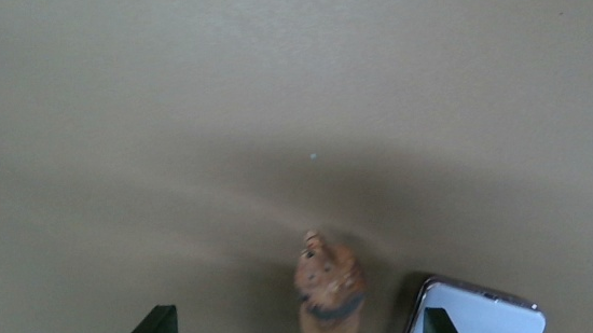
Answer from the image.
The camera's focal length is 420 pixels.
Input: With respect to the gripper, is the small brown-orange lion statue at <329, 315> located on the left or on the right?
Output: right
